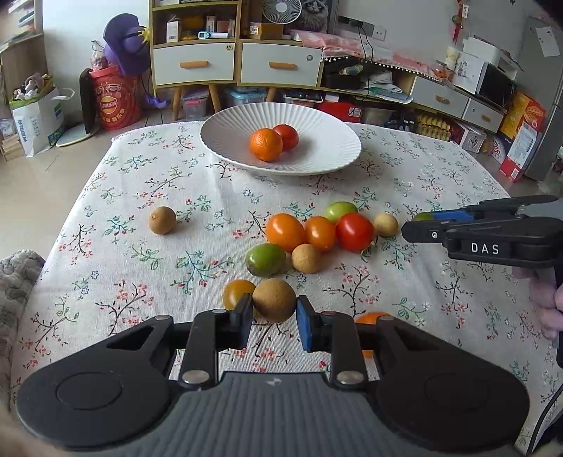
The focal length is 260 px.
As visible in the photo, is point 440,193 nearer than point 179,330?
No

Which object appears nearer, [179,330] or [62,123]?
[179,330]

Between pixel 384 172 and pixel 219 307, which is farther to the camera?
pixel 384 172

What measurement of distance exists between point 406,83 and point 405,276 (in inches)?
53.51

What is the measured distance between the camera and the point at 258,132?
11.84 inches

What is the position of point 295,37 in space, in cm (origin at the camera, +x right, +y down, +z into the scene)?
(10.0, -93.3, 93.5)

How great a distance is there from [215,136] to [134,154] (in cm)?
13.3

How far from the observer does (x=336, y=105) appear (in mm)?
1151

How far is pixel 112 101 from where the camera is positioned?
3.117 feet

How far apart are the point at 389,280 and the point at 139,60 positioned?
4.248ft

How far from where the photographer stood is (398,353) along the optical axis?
6.6 centimetres

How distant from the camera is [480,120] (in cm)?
120.9

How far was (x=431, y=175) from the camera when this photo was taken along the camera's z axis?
1.237ft

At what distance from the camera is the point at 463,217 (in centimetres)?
18.1

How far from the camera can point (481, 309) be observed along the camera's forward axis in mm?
206

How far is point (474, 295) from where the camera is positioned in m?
0.217

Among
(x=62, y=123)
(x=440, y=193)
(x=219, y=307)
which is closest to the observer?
(x=219, y=307)

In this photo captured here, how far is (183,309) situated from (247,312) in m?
0.096

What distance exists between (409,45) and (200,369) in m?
1.798

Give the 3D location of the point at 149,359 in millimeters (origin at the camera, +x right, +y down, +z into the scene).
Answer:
(-35, 34, 63)

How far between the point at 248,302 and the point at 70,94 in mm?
1545

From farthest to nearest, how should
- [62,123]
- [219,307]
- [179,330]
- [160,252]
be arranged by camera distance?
[62,123] → [160,252] → [219,307] → [179,330]

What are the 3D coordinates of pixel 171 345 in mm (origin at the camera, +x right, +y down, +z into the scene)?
(-38, 38, 86)
